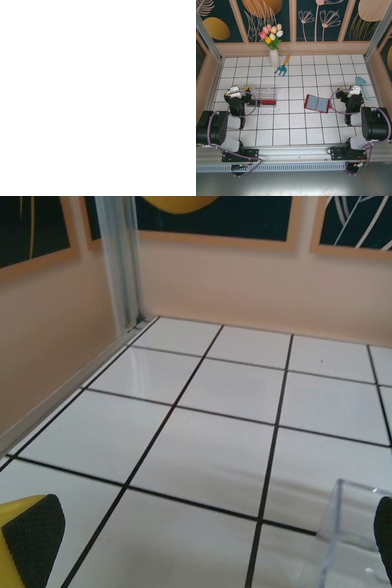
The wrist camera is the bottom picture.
How far are the pincers' tips from the tray seen at (346, 523), in cm? -> 15.8
